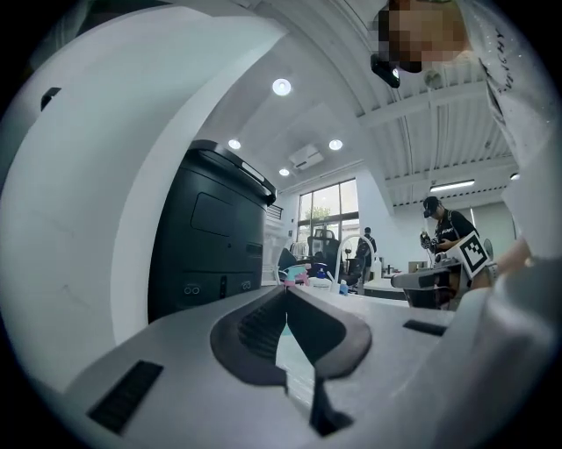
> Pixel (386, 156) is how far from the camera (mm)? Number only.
1937
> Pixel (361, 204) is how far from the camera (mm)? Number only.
4481
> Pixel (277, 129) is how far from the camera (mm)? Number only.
4022
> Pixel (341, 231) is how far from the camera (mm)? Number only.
5097
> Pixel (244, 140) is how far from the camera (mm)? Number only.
4626
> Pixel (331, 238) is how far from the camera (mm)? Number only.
1980
